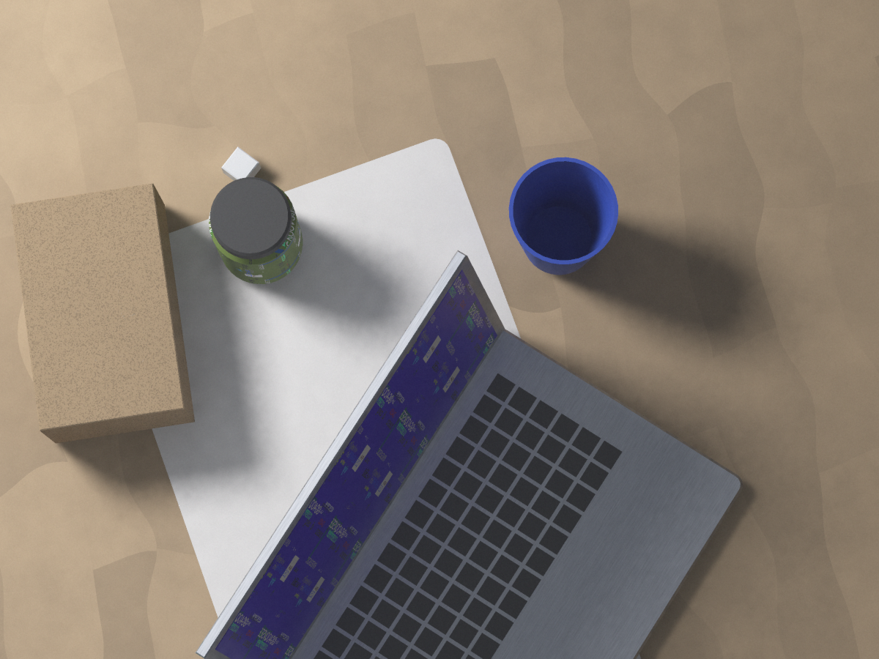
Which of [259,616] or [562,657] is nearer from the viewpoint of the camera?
[259,616]

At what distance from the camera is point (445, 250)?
2049 millimetres

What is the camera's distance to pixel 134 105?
2.071 metres

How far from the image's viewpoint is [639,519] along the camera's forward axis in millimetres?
2001

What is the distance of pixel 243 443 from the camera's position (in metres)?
2.026

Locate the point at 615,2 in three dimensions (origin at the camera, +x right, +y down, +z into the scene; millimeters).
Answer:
(137, -255, 2080)

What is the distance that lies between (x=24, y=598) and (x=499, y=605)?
0.358 m

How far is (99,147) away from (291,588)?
0.402 metres

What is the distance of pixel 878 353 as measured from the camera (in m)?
2.033

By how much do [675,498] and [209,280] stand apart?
39.2 centimetres

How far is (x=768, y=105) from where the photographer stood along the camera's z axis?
81.31 inches

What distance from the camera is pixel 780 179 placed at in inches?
80.93

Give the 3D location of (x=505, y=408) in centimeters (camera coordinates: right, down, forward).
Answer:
(4.9, 6.0, 201.5)

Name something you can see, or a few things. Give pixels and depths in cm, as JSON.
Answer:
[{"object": "jar", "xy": [256, 231], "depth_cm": 194.5}, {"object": "laptop", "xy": [479, 511], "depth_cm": 200.3}]

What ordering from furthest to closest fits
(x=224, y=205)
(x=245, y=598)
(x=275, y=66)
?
1. (x=275, y=66)
2. (x=224, y=205)
3. (x=245, y=598)

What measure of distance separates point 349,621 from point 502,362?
226mm

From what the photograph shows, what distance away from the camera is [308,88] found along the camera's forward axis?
2.072 m
